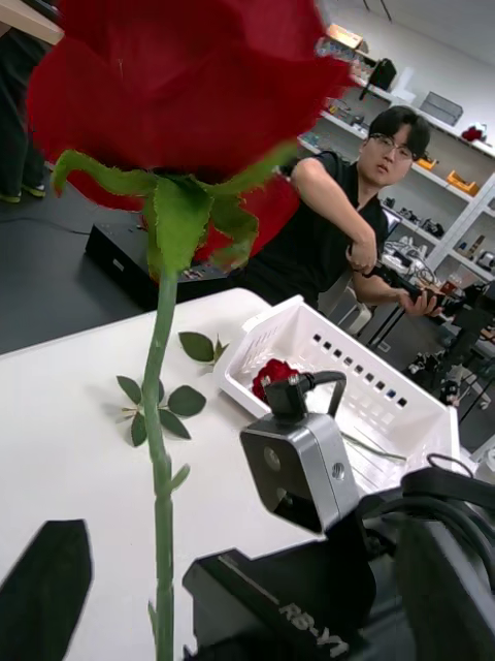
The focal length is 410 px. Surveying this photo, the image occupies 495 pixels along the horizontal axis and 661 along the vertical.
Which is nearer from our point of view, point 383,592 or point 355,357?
point 383,592

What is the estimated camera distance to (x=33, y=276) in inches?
75.45

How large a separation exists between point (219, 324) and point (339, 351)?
246mm

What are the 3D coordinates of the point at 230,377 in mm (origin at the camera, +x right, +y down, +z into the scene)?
(-22, 70, 611)

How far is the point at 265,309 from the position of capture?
982 mm

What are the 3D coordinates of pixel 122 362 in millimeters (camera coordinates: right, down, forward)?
(-178, 45, 584)

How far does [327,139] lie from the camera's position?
5.551 metres

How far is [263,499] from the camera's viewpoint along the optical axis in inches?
7.12

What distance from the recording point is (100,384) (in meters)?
0.528

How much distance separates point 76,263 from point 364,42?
5.235 meters

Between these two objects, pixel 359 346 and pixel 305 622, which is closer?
pixel 305 622

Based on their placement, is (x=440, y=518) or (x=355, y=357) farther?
(x=355, y=357)

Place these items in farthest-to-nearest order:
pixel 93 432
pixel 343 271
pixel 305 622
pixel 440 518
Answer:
pixel 343 271, pixel 93 432, pixel 440 518, pixel 305 622

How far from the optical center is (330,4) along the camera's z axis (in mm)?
5452

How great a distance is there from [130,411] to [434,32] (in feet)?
19.923

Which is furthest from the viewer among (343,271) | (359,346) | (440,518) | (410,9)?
(410,9)

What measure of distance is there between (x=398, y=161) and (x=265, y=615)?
126.4 centimetres

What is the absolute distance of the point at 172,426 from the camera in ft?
1.733

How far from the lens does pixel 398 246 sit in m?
2.772

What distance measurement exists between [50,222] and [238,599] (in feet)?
8.606

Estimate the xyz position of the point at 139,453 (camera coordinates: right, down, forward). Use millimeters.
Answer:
(-123, 144, 472)

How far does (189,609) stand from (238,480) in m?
0.169

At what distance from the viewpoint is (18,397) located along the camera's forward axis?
0.453m
